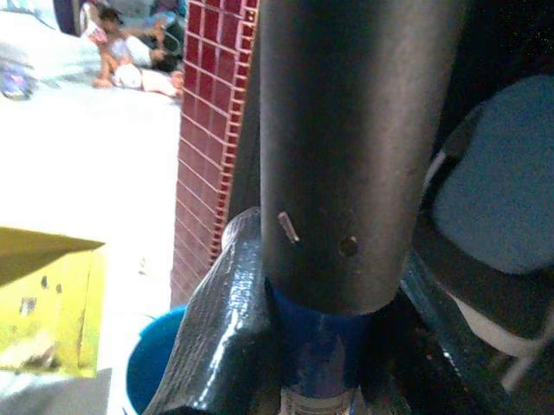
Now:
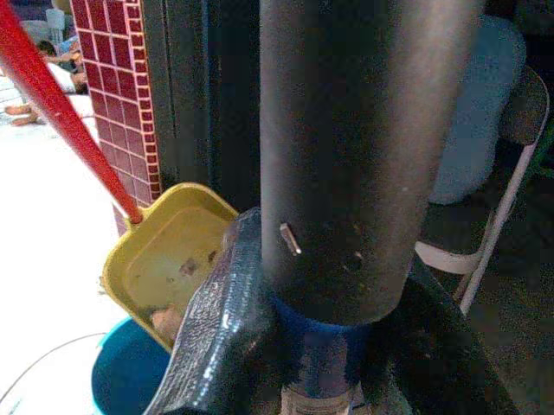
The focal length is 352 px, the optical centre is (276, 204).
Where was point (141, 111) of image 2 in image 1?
[229, 123]
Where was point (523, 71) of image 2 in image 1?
out of view
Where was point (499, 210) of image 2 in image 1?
out of view
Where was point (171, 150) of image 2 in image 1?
[247, 164]
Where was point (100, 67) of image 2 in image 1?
[200, 73]
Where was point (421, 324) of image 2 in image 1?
on the gripper
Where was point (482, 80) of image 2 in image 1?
out of view
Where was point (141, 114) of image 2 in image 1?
[228, 126]
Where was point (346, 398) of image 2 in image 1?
on the gripper
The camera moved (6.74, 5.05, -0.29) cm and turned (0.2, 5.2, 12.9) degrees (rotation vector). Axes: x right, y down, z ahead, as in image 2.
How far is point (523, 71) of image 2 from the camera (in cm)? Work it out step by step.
In image 1: out of view, so can't triangulate
Estimated depth ~ 79.7 cm
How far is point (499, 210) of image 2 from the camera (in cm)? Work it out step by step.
In image 1: out of view, so can't triangulate
Estimated depth ~ 83.2 cm
